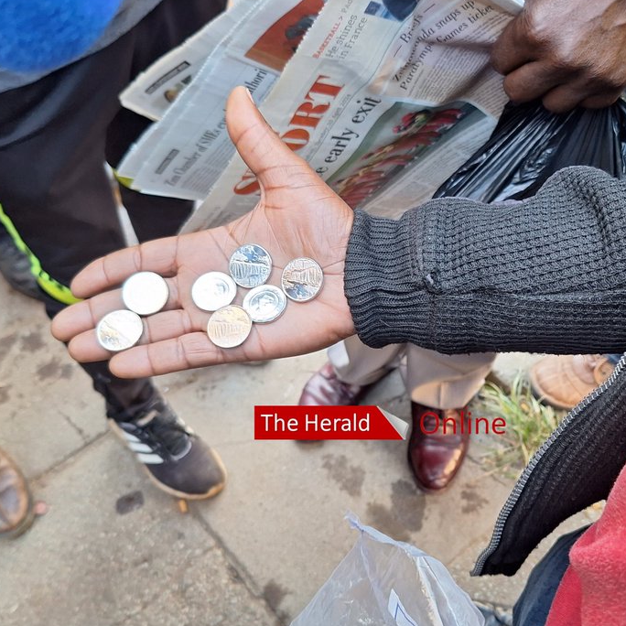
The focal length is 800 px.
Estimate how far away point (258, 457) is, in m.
1.424
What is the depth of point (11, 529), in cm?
129.3
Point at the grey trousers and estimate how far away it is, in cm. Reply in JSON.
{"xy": [418, 370], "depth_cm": 124.8}
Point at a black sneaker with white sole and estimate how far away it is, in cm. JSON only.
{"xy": [172, 452], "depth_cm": 132.0}
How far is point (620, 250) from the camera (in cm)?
73.9
